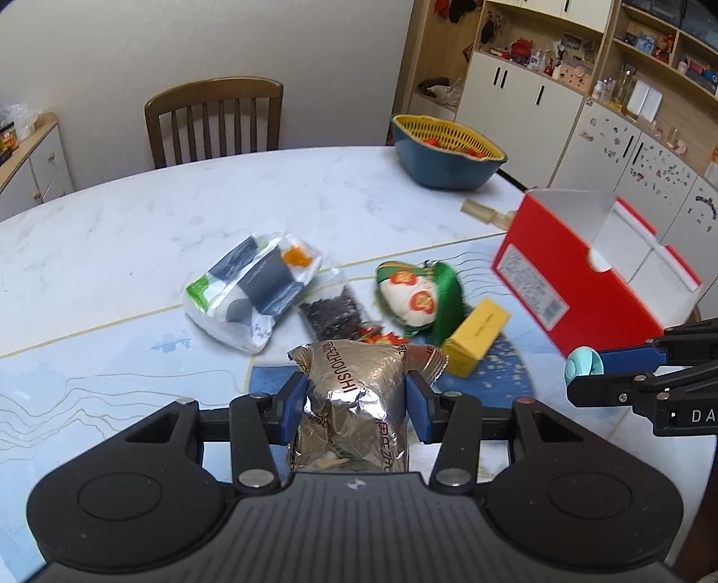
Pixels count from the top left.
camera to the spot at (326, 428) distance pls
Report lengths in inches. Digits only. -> 5.4
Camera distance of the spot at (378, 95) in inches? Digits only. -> 47.4
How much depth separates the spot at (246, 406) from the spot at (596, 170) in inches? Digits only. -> 56.4
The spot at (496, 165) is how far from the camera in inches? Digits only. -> 18.3
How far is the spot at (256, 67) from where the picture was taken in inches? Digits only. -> 35.8
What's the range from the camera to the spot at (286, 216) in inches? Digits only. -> 15.6
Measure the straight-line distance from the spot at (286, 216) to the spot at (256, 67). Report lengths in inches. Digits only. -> 35.2
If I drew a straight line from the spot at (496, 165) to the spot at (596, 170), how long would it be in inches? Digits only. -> 67.5
